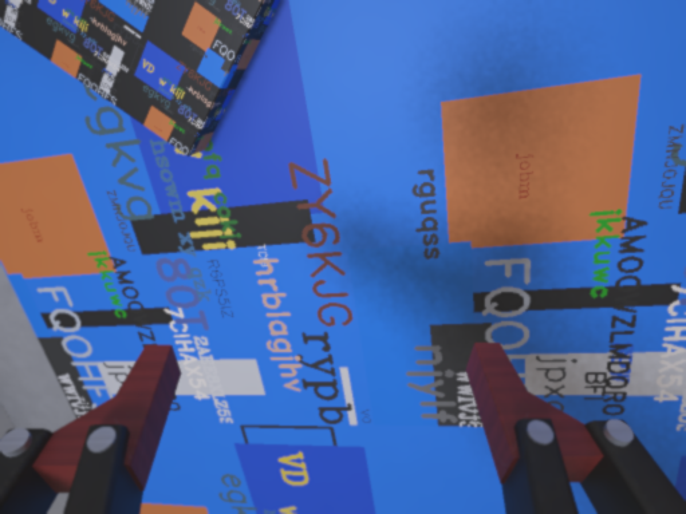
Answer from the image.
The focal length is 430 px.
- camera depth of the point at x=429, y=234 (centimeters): 27
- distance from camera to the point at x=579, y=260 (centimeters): 26
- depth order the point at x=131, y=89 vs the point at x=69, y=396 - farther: point at x=69, y=396
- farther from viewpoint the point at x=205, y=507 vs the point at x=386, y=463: point at x=205, y=507
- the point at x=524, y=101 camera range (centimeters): 23
